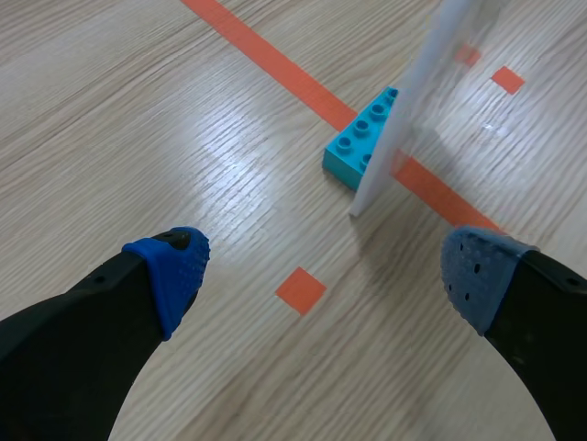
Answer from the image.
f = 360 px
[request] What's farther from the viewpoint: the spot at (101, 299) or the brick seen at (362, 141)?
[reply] The brick seen at (362, 141) is further away.
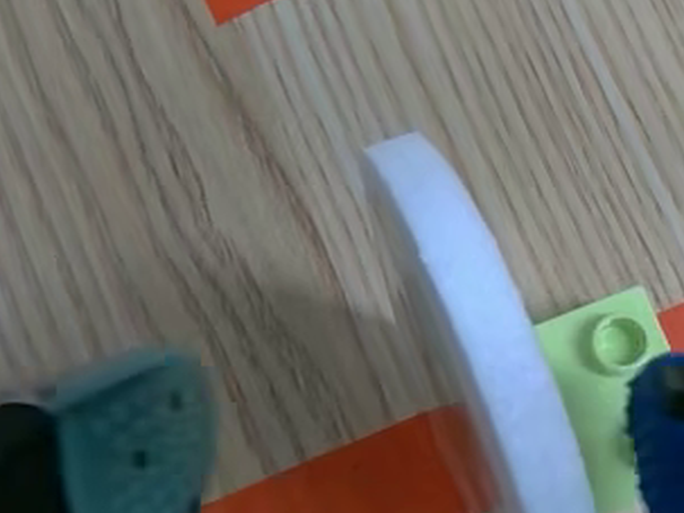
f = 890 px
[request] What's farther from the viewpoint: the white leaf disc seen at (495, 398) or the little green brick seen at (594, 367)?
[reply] The little green brick is further away.
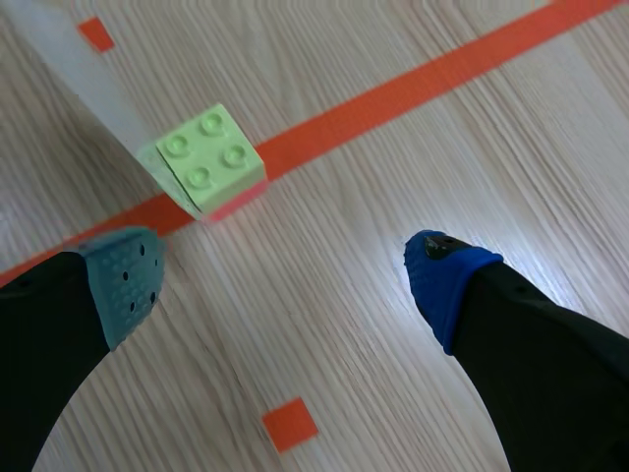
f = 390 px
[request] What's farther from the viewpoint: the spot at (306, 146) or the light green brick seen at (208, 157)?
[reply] The spot at (306, 146) is further away.
